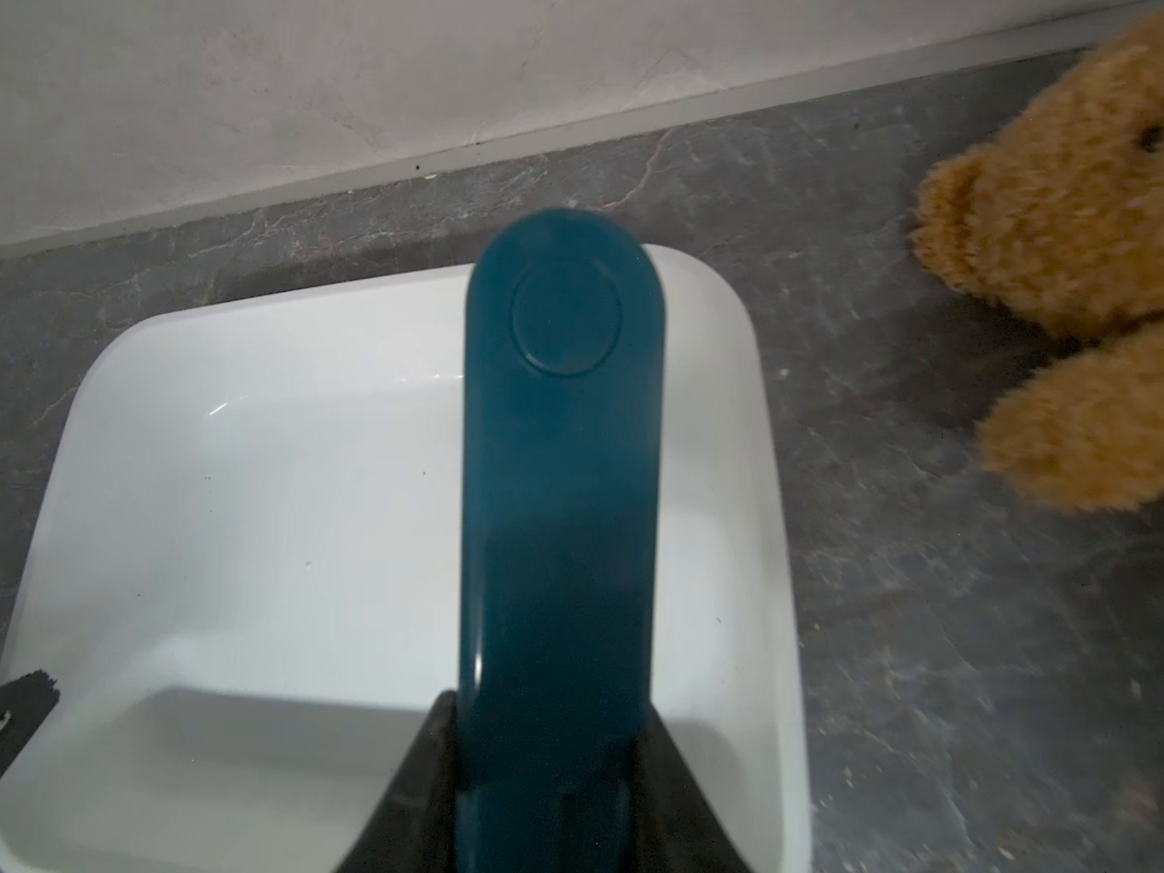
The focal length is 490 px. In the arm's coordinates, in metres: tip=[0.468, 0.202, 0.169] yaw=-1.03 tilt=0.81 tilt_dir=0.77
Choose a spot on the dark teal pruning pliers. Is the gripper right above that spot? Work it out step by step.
Dark teal pruning pliers: at (559, 452)
Where the gripper would land: (551, 716)
Offset right in the image ≈ 0.009 m
Offset up in the image ≈ 0.039 m
Image right, in the arm's axes = (cos(yaw), sin(yaw)) = (cos(-1.03), sin(-1.03)) = (0.515, -0.857)
Image up, in the arm's axes = (-sin(yaw), cos(yaw)) = (0.857, 0.515)
Move = offset right * image right + offset up * image up = 0.009 * (0.515, -0.857) + 0.039 * (0.857, 0.515) = (0.038, 0.012) m
Goal = tip + move = (0.468, 0.202) + (0.038, 0.012) = (0.506, 0.214) m
Distance to move = sqrt(0.038^2 + 0.012^2) = 0.040 m
Lined up (within 0.02 m)? 0.040 >= 0.02, so no
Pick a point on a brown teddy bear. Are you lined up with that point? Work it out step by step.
Brown teddy bear: at (1124, 265)
Where the gripper would land: (551, 716)
Offset right in the image ≈ 0.191 m
Offset up in the image ≈ 0.130 m
Image right, in the arm's axes = (cos(yaw), sin(yaw)) = (cos(-1.03), sin(-1.03)) = (0.515, -0.857)
Image up, in the arm's axes = (-sin(yaw), cos(yaw)) = (0.857, 0.515)
Move = offset right * image right + offset up * image up = 0.191 * (0.515, -0.857) + 0.130 * (0.857, 0.515) = (0.210, -0.097) m
Goal = tip + move = (0.468, 0.202) + (0.210, -0.097) = (0.678, 0.105) m
Distance to move = sqrt(0.210^2 + (-0.097)^2) = 0.231 m
Lined up (within 0.02 m)? 0.231 >= 0.02, so no
